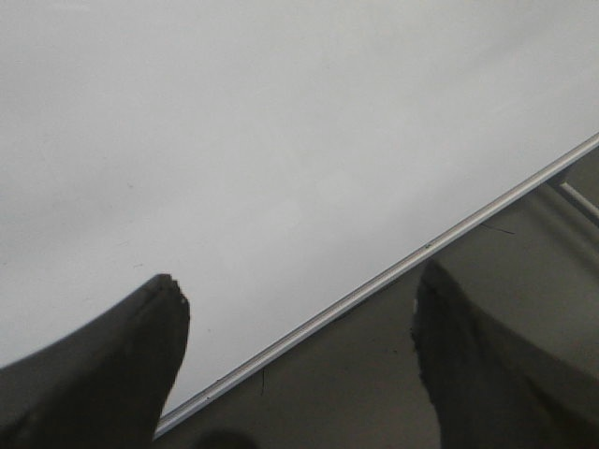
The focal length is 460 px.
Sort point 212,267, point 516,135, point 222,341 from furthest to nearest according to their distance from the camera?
point 516,135 → point 222,341 → point 212,267

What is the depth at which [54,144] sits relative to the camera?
0.322 m

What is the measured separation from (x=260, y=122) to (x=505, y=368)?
0.325 meters

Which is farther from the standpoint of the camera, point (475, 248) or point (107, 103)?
point (475, 248)

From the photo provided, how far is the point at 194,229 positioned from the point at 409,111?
0.747 ft

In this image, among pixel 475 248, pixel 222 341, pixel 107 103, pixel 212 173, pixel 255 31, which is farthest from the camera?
pixel 475 248

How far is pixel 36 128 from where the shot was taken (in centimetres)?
31.4

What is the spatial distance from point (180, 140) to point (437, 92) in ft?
0.811

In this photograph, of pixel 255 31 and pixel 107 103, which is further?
pixel 255 31

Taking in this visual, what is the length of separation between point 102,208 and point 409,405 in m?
0.928

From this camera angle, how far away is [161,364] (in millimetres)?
102

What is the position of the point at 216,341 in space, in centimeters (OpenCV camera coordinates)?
(-8.0, 13.3, 44.3)

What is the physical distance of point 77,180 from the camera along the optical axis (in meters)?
0.337

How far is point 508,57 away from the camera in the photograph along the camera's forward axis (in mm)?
461

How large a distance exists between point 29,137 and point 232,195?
0.154m

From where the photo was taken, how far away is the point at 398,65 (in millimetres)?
414

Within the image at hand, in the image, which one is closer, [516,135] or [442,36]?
[442,36]

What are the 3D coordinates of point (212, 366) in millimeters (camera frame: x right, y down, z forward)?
(-86, 159, 452)

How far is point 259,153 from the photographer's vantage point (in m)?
0.390

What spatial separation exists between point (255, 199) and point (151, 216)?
0.291 feet

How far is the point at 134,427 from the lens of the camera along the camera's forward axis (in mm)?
91

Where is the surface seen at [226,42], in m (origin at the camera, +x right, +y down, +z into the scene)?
(-0.055, -0.121, 0.346)

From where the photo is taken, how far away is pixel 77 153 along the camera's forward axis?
0.330 meters
